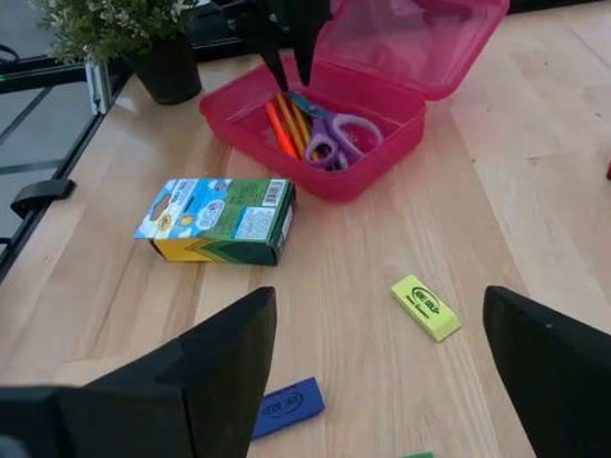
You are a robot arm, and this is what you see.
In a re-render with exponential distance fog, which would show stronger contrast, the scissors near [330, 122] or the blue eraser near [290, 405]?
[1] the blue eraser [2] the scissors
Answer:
[1]
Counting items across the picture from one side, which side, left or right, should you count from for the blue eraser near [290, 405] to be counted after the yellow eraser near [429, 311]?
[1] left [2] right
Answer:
[2]
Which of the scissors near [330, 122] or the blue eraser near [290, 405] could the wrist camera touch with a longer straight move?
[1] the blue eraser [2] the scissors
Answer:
[2]
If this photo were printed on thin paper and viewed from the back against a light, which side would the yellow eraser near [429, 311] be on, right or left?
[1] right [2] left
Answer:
[2]
